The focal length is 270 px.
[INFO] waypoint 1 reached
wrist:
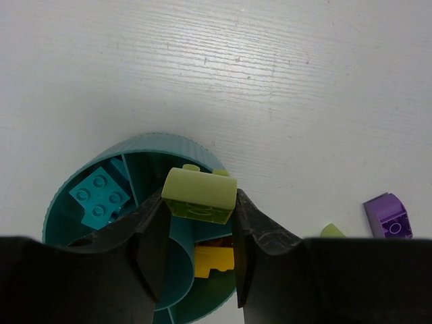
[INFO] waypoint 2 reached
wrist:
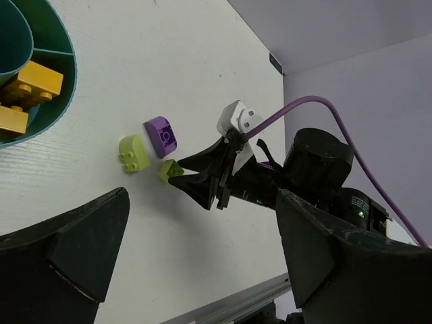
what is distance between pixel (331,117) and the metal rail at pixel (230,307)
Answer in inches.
26.4 inches
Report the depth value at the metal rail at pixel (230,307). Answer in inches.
21.8 inches
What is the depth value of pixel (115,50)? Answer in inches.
15.1 inches
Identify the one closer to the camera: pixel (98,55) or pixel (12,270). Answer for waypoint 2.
pixel (12,270)
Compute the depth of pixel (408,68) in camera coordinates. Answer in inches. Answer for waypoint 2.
30.5 inches
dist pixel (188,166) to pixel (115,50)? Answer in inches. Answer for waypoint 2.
8.0 inches
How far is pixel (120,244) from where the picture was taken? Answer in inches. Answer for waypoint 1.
2.8 inches
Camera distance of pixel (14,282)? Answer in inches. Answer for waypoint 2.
2.5 inches
